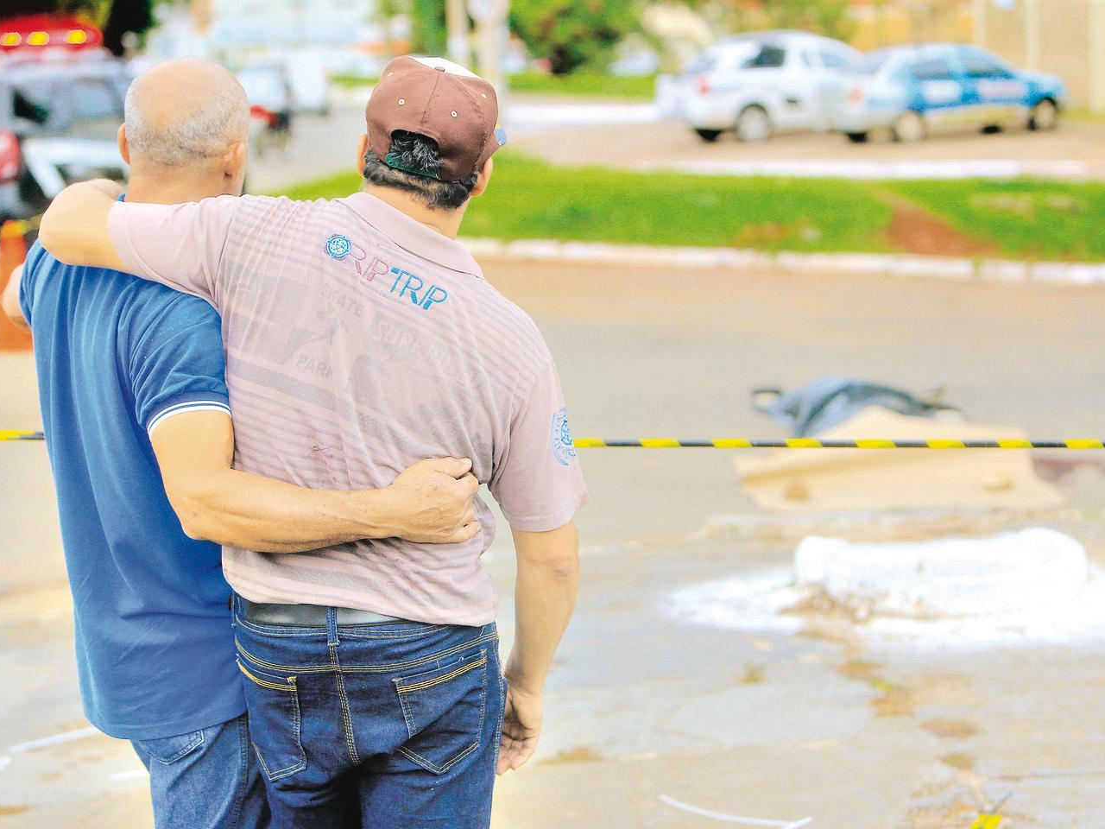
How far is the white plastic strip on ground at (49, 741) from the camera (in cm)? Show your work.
Edges: (8, 752), (97, 729)
Physical size ~ 26.8 cm
Apparent size = sqrt((97 - 8)**2 + (752 - 729)**2) = 92 px
Focal length ~ 1440 px
Depth = focal length * physical size / apparent size = 1440 * 26.8 / 92 = 419.5 cm
